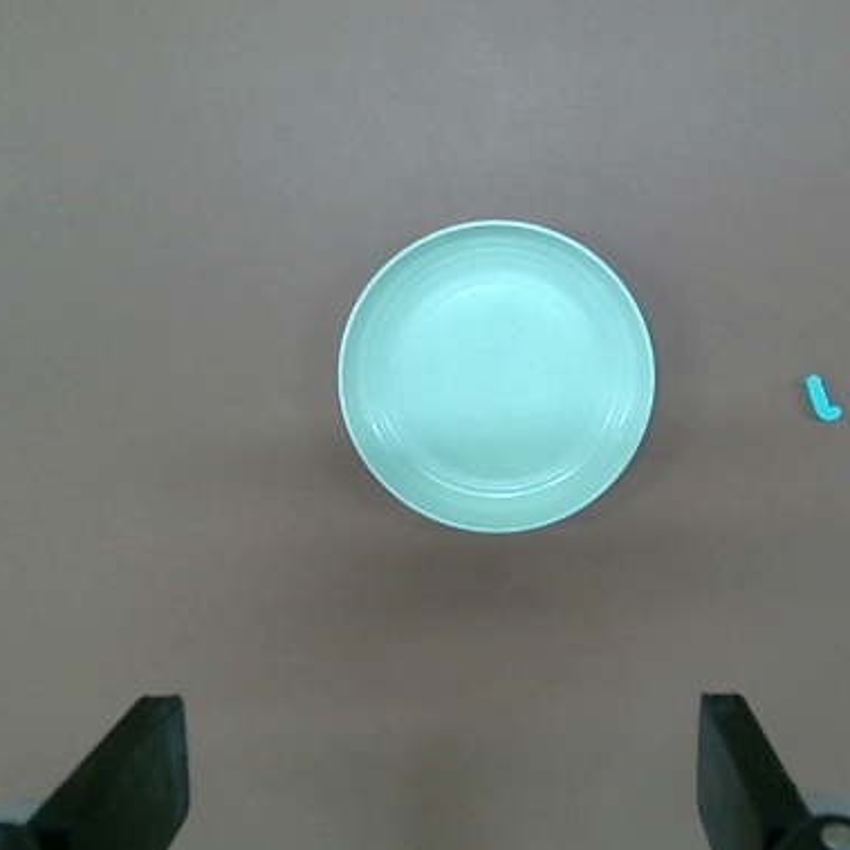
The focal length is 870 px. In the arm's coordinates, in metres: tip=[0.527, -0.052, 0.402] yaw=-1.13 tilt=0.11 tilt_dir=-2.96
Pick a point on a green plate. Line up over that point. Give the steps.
Green plate: at (496, 357)
Where the gripper would land: (501, 359)
Gap right in the picture ≈ -0.004 m
Gap up in the picture ≈ 0.001 m
Picture right, in the arm's axes = (cos(yaw), sin(yaw)) = (cos(-1.13), sin(-1.13)) = (0.427, -0.904)
Picture up, in the arm's axes = (-sin(yaw), cos(yaw)) = (0.904, 0.427)
Move = gap right × picture right + gap up × picture up = -0.004 × (0.427, -0.904) + 0.001 × (0.904, 0.427) = (-0.001, 0.004) m
New position = tip + move = (0.527, -0.052) + (-0.001, 0.004) = (0.526, -0.048) m
Length of the move = √((-0.001)² + 0.004²) = 0.004 m
Lined up already (within 0.02 m)? 0.004 < 0.02, so yes
